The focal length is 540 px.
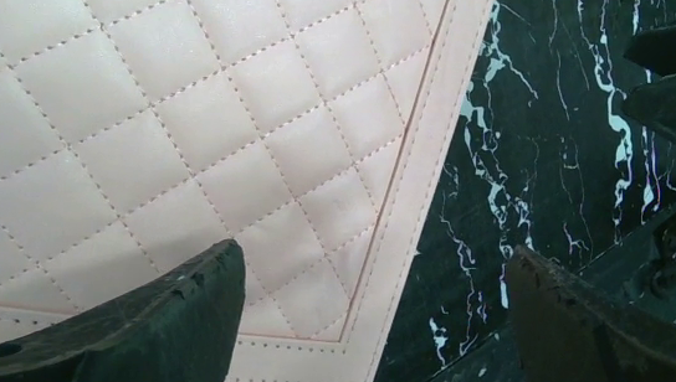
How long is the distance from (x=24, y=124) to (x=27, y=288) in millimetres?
44

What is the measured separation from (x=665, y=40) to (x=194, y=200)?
0.646 feet

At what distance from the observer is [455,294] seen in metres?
0.370

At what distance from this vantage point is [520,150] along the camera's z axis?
37.1 centimetres

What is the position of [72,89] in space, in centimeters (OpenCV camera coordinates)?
(-6.9, -2.7, 14.6)

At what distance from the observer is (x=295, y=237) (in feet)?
0.605

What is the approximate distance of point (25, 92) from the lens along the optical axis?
0.142 metres

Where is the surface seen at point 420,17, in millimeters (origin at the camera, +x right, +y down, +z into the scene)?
(30, -61, 188)

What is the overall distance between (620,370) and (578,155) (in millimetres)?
362

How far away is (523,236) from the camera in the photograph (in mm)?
391

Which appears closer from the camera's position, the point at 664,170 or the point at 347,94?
the point at 347,94

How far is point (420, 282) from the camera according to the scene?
35.4 centimetres

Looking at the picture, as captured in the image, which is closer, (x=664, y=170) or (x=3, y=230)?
(x=3, y=230)

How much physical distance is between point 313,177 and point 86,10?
0.081 m

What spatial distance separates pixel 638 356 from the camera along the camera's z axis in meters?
0.070

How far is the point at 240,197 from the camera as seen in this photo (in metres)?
0.173

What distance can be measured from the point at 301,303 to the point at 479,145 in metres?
0.207

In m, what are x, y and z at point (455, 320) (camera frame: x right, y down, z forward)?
(0.084, 0.092, 0.375)

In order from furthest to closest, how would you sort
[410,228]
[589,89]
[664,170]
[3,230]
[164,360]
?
[664,170] > [589,89] > [410,228] > [3,230] > [164,360]

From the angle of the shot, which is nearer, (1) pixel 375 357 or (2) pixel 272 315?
(2) pixel 272 315

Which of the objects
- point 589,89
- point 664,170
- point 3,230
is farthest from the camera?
point 664,170

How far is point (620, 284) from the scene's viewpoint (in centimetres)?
46.3

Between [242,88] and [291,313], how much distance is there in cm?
7.9
